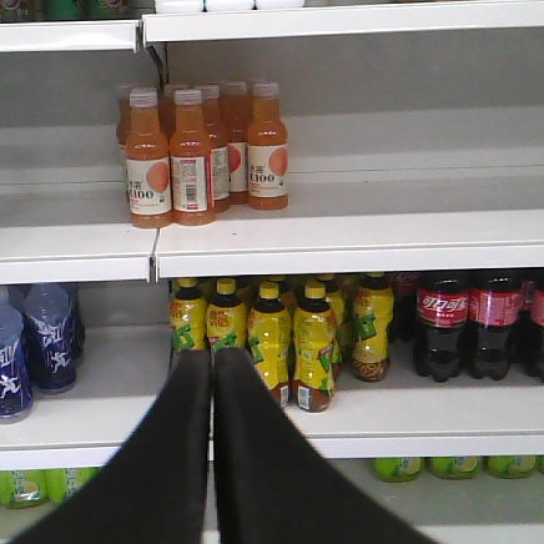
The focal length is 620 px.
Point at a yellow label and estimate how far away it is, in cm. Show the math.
Location: (187, 312)
Edge pixels: (171, 325), (205, 325)
Size in pixels = 205 − 171 = 34 px
Actual size ≈ 5.5 cm
Depth = focal length × actual size / size in pixels = 620 × 5.5 / 34 = 100.3 cm
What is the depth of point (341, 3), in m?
1.034
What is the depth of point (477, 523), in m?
1.071
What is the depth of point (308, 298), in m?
0.929
